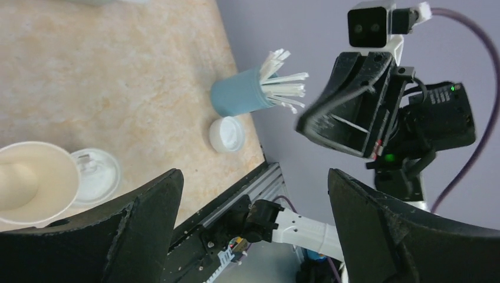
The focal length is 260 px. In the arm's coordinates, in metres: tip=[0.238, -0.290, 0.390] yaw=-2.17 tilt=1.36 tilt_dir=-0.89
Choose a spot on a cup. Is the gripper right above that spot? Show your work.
Cup: at (39, 169)
Going straight down, the gripper lands at: (72, 202)
Gap right in the image ≈ -0.022 m
Gap up in the image ≈ 0.047 m
Image right, in the arm's axes = (cos(yaw), sin(yaw)) = (cos(-2.17), sin(-2.17)) = (-0.564, -0.826)
Image up, in the arm's axes = (-sin(yaw), cos(yaw)) = (0.826, -0.564)
Move = gap right * image right + gap up * image up = -0.022 * (-0.564, -0.826) + 0.047 * (0.826, -0.564) = (0.051, -0.008) m
New position = tip + move = (0.238, -0.290) + (0.051, -0.008) = (0.289, -0.298) m
Distance to move = sqrt(0.051^2 + (-0.008)^2) = 0.052 m
Lined up (within 0.02 m)? 0.052 >= 0.02, so no
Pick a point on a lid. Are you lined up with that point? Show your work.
Lid: at (98, 164)
Going straight down, the gripper lands at: (72, 202)
Gap right in the image ≈ 0.059 m
Gap up in the image ≈ 0.074 m
Image right, in the arm's axes = (cos(yaw), sin(yaw)) = (cos(-2.17), sin(-2.17)) = (-0.564, -0.826)
Image up, in the arm's axes = (-sin(yaw), cos(yaw)) = (0.826, -0.564)
Move = gap right * image right + gap up * image up = 0.059 * (-0.564, -0.826) + 0.074 * (0.826, -0.564) = (0.028, -0.090) m
New position = tip + move = (0.238, -0.290) + (0.028, -0.090) = (0.266, -0.380) m
Distance to move = sqrt(0.028^2 + (-0.090)^2) = 0.094 m
Lined up (within 0.02 m)? 0.094 >= 0.02, so no
